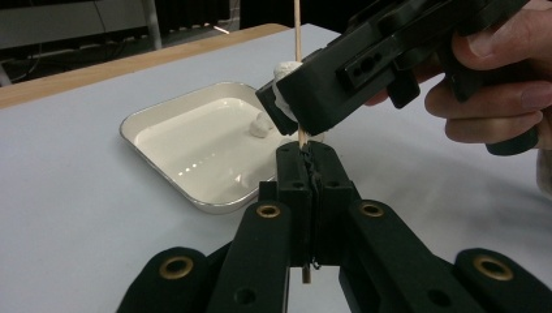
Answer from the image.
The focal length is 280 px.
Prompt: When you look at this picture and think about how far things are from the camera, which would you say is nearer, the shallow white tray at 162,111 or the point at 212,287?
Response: The point at 212,287

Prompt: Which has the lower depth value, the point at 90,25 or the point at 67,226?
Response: The point at 67,226

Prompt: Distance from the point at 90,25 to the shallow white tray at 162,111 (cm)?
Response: 160.0 cm

